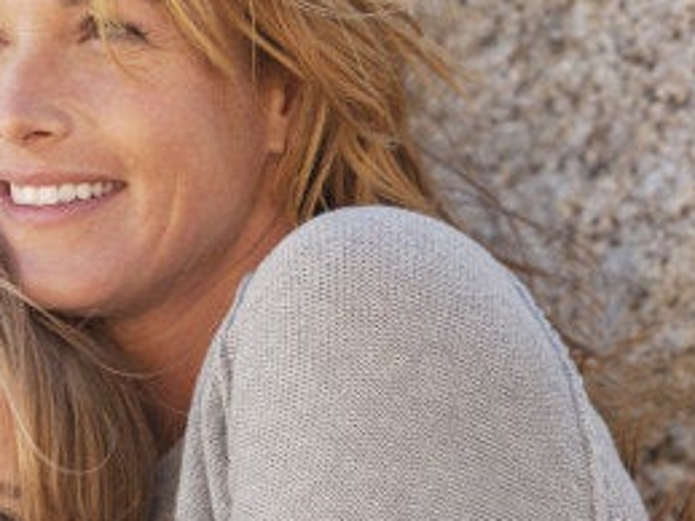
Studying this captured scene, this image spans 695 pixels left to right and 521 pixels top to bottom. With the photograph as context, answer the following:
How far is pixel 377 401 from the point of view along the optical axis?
6.17ft

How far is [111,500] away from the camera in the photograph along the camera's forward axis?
2.29 metres

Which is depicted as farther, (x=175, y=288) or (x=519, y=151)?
(x=519, y=151)

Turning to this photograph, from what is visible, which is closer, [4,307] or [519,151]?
[4,307]

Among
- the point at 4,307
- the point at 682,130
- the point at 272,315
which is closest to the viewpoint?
the point at 272,315

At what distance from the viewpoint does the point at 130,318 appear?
8.10 ft

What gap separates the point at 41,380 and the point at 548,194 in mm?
854

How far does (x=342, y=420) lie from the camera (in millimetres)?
1878

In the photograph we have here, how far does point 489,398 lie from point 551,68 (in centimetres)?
106

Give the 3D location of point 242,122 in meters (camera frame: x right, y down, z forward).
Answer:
(-0.12, -0.16, 2.44)

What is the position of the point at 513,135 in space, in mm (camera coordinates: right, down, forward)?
(224, -168, 2885)

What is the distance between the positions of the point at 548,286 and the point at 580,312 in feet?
0.18

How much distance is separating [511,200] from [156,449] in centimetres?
68

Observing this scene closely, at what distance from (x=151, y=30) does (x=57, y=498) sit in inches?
20.7

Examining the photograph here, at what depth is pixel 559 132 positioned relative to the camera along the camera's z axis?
9.39ft

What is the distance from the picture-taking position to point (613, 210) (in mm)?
2794

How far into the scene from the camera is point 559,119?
9.40 feet

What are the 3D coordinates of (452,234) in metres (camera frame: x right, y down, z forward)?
(0.10, -0.02, 2.03)

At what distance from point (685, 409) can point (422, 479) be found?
3.02 ft

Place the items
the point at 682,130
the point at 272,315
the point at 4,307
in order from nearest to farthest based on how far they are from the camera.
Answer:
the point at 272,315 → the point at 4,307 → the point at 682,130

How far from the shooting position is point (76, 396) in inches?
90.2

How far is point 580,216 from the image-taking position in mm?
2810
